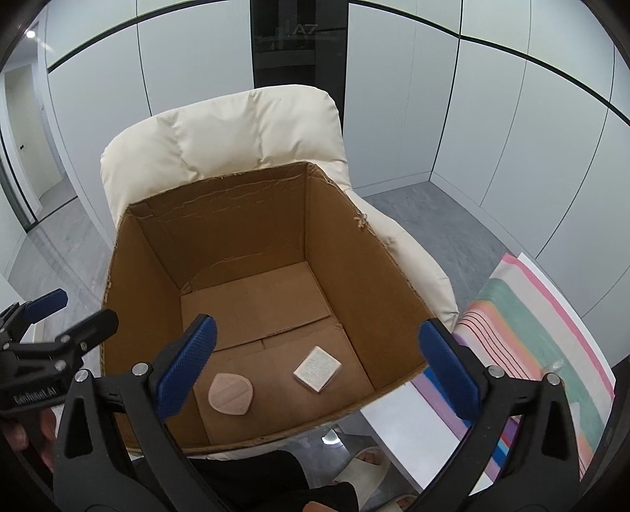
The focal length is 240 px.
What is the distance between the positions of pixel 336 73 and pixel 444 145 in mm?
897

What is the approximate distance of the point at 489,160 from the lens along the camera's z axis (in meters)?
1.025

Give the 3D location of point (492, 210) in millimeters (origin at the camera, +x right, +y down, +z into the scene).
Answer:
(1020, -220, 1116)

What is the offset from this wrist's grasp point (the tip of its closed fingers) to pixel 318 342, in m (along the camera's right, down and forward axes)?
(0.003, 0.113, 0.234)

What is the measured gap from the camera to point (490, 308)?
35.0cm

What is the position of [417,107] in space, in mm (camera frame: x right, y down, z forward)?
(537, -744, 1045)

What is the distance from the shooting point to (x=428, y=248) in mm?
1085

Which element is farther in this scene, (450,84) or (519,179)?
(450,84)

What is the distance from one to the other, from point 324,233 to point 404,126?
1.080 m

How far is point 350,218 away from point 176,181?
346mm

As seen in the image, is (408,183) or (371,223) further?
(408,183)

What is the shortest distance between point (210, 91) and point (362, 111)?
2.141ft

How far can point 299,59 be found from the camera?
0.679 m

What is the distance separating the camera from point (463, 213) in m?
1.281

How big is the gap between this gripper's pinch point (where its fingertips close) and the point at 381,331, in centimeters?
15.8

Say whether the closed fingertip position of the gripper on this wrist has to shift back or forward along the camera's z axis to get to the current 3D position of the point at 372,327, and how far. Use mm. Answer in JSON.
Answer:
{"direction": "forward", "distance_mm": 147}

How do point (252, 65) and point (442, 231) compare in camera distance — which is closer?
point (252, 65)

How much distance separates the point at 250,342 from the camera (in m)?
0.358

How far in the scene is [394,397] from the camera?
10.58 inches

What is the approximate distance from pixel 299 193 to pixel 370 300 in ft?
0.636

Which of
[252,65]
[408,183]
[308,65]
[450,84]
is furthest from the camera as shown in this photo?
[408,183]

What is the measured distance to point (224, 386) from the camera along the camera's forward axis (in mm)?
288

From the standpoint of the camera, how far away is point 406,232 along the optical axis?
14.91 inches

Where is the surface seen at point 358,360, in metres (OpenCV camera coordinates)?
(0.066, 0.174, 0.342)

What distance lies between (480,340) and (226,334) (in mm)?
424

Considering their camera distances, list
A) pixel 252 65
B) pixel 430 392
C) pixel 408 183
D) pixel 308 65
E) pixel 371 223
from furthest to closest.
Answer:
pixel 408 183, pixel 308 65, pixel 252 65, pixel 371 223, pixel 430 392

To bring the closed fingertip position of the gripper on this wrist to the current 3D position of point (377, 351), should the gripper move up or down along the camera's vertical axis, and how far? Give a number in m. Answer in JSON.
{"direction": "down", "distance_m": 0.093}
